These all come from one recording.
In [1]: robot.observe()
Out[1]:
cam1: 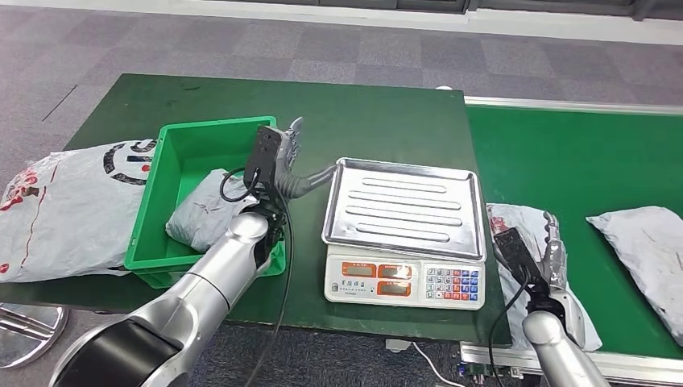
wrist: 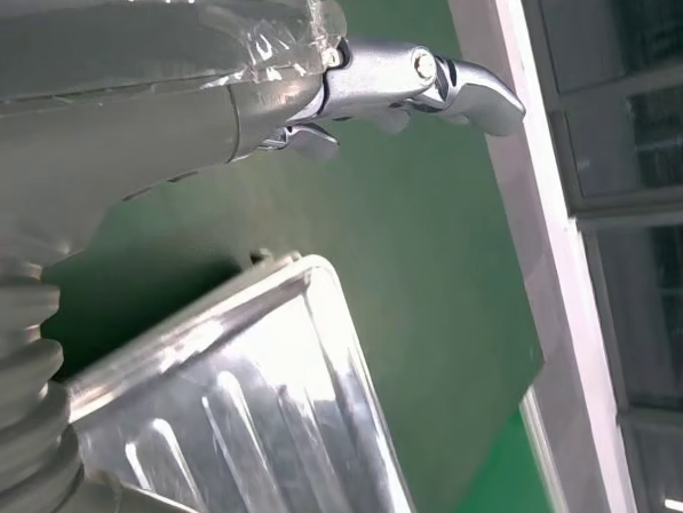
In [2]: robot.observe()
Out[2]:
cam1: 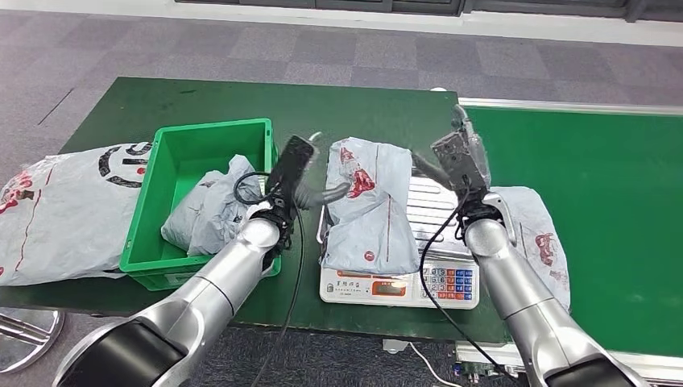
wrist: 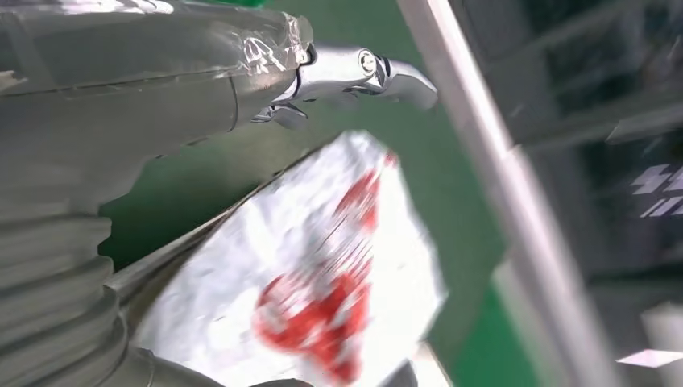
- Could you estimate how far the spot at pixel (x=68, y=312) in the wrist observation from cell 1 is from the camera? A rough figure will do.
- Seen from the camera, the spot at pixel (x=68, y=312) in the wrist observation from cell 1 lies at a depth of 322 mm.
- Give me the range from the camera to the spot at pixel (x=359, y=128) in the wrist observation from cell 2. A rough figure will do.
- In camera coordinates, the spot at pixel (x=359, y=128) in the wrist observation from cell 2 has a depth of 499 mm.
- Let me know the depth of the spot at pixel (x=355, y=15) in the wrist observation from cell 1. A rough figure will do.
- Relative to the camera, the spot at pixel (x=355, y=15) in the wrist observation from cell 1 sits at a depth of 502 mm.
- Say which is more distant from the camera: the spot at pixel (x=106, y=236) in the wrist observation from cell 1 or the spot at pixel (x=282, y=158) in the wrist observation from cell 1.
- For the spot at pixel (x=106, y=236) in the wrist observation from cell 1 versus the spot at pixel (x=282, y=158) in the wrist observation from cell 1, the deeper object is the spot at pixel (x=282, y=158) in the wrist observation from cell 1.
